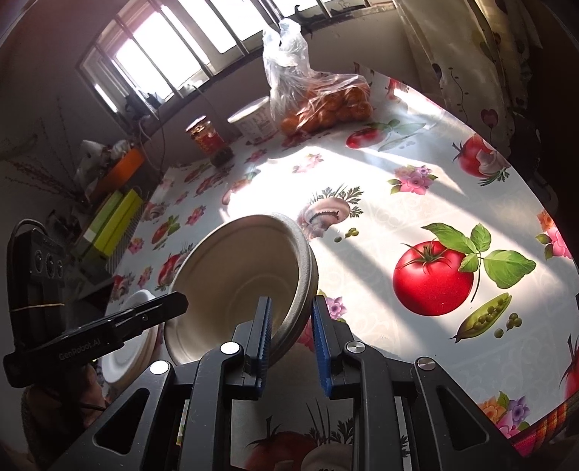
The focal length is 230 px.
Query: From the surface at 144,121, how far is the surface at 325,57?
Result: About 0.702 metres.
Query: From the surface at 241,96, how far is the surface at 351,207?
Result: About 0.623 metres.
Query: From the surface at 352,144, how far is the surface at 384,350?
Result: About 0.297 metres.
